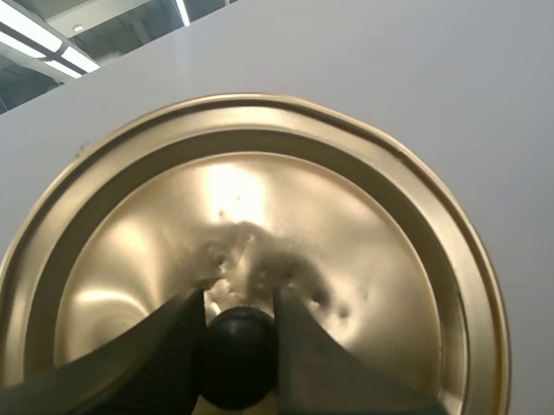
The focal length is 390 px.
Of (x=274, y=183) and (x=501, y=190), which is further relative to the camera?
(x=501, y=190)

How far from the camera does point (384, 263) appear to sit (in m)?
0.140

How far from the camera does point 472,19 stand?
14.15 inches

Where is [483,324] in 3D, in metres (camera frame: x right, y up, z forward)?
(0.068, -0.038, 0.127)

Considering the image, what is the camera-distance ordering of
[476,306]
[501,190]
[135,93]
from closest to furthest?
1. [476,306]
2. [501,190]
3. [135,93]

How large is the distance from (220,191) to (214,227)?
0.013 meters

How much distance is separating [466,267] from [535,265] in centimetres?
20.2

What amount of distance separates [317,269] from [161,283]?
0.182 feet

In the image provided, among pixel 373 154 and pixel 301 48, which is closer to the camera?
pixel 373 154

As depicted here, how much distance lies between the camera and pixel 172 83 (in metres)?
0.367

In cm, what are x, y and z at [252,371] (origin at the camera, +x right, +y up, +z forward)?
(-0.7, -4.7, 11.2)

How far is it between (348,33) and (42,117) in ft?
0.999

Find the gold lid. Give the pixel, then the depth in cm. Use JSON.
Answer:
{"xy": [244, 257], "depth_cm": 13.9}

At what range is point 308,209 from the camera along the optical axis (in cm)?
14.2

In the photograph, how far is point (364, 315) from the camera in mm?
138

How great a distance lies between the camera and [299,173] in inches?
5.61

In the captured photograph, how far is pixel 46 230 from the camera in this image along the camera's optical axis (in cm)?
13.7

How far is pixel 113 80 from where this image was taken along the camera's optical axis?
37.7 cm
